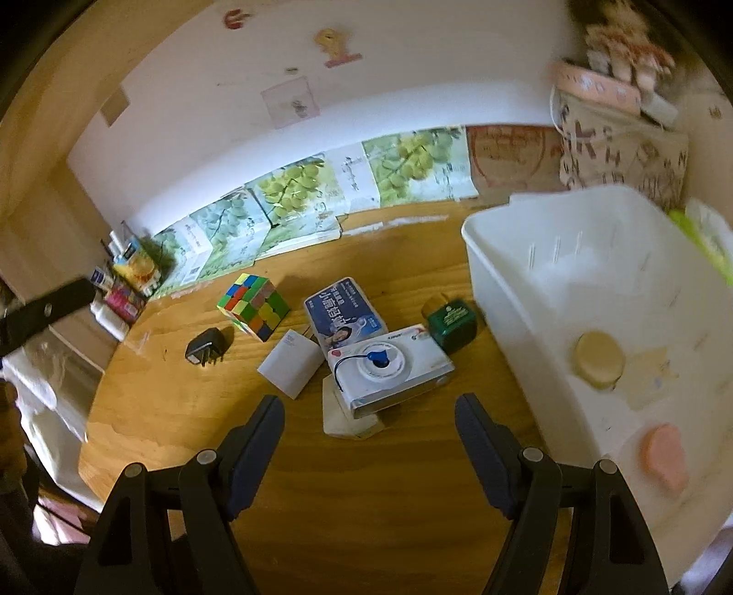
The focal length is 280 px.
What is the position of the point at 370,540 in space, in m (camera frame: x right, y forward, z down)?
(-0.001, 0.169, 0.164)

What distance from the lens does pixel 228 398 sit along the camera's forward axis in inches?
11.16

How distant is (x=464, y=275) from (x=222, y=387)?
305 mm

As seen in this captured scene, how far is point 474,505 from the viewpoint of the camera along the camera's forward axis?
166mm

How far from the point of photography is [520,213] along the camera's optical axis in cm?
21.4

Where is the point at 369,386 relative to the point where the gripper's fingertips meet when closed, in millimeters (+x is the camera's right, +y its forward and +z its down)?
(-2, 71, 8)

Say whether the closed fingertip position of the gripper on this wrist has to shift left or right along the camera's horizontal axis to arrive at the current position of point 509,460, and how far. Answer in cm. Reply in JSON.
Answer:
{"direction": "right", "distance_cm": 4.0}

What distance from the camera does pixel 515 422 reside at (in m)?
0.193

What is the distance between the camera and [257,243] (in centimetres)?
46.2

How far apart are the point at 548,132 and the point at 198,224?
66.2 centimetres

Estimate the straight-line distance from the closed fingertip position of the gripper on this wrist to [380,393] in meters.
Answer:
0.070

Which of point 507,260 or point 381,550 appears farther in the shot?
point 507,260

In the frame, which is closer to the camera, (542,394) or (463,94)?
(542,394)

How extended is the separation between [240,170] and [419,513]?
0.520 meters

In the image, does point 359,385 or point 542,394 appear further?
point 359,385

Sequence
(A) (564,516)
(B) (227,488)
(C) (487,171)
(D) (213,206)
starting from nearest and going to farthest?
(B) (227,488) → (A) (564,516) → (C) (487,171) → (D) (213,206)

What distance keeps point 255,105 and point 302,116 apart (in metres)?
0.077

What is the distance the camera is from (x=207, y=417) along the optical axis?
0.276m

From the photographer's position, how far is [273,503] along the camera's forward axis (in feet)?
0.666

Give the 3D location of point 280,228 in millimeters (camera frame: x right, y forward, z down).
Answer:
(-163, 470, -172)

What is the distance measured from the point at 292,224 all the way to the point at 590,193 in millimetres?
451

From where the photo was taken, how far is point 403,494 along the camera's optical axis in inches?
7.32

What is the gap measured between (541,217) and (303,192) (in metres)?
0.370

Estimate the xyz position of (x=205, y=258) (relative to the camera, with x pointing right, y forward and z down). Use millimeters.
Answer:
(-344, 507, -136)

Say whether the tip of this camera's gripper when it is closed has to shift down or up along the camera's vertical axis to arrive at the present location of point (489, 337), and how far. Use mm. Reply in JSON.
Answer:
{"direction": "up", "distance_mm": 24}

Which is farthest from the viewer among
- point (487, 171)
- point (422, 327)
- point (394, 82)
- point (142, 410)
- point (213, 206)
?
point (213, 206)

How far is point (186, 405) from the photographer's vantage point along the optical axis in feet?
0.967
